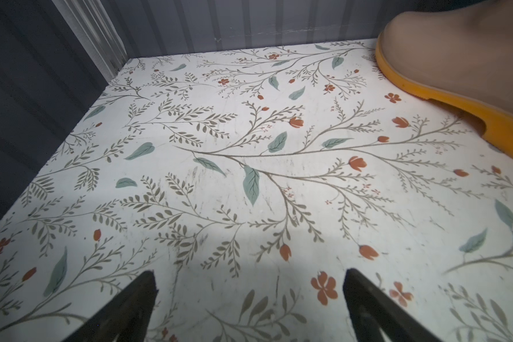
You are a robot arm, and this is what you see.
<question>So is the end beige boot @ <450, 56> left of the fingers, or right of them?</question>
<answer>right</answer>
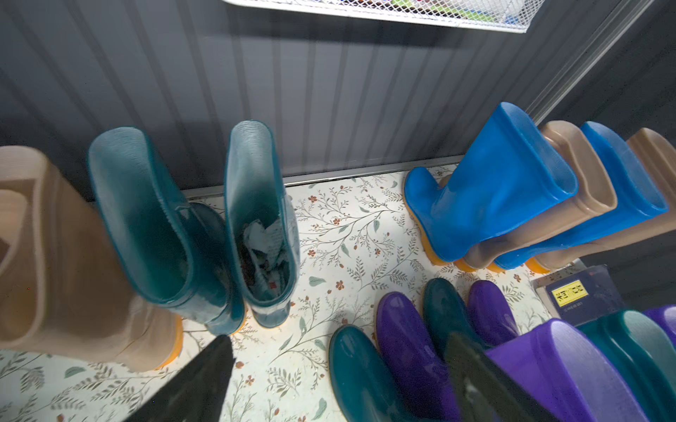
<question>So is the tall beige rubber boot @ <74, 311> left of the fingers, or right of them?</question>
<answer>left</answer>
